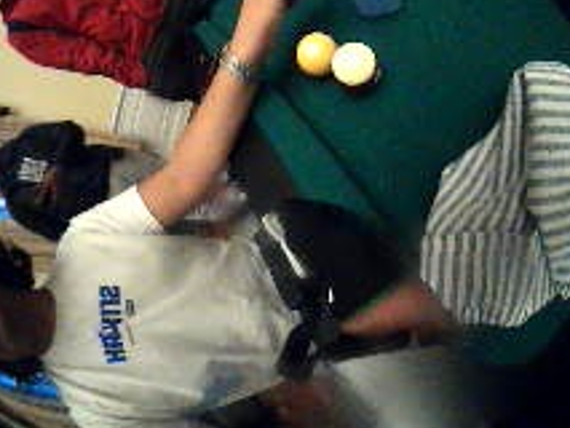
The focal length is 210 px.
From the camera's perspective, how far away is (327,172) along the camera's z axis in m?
0.225

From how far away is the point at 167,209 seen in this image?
0.346 m

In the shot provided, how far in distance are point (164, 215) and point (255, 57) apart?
311mm

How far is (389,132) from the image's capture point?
0.197m

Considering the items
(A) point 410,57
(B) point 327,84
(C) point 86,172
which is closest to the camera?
(A) point 410,57

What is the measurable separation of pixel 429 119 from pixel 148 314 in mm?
453

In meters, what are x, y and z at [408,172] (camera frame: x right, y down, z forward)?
(0.125, -0.036, 0.191)

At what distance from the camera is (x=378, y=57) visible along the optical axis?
18.6cm

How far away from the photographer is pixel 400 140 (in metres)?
0.191

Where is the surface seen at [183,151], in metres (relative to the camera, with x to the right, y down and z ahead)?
(-0.165, -0.096, 0.299)

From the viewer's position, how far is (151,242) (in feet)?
1.167

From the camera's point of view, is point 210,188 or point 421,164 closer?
point 421,164

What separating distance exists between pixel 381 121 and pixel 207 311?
38.5 cm

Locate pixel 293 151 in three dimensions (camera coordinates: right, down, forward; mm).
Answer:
(11, -77, 248)

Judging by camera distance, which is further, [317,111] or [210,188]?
[210,188]

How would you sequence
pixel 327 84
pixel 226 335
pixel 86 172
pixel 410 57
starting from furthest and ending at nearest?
pixel 86 172 → pixel 226 335 → pixel 327 84 → pixel 410 57

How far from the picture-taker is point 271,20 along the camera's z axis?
16.7 cm

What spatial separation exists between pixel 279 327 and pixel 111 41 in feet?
3.270

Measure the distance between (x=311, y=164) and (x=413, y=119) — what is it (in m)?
0.122

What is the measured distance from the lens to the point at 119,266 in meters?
0.294

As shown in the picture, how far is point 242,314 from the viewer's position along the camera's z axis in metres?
0.371

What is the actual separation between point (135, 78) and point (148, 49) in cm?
13.5

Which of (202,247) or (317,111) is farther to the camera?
(202,247)
